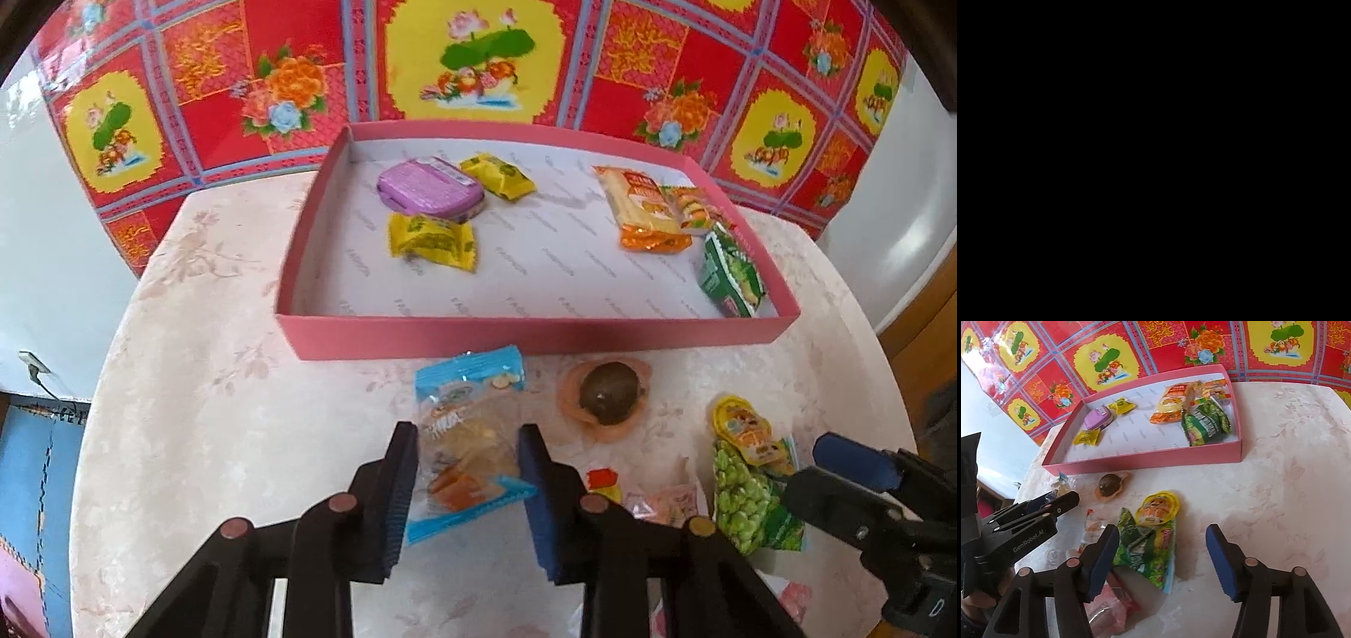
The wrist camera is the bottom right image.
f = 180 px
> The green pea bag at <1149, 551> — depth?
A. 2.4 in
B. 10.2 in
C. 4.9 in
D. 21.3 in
C.
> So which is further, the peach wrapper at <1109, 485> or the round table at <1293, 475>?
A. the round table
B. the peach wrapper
B.
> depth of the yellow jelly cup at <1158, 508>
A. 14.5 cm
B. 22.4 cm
A.
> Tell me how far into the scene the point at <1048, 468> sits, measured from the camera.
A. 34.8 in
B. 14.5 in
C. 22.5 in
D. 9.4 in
D.
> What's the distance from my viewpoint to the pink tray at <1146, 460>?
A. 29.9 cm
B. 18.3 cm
B.
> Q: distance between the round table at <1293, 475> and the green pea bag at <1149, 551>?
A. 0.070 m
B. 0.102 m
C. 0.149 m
C.
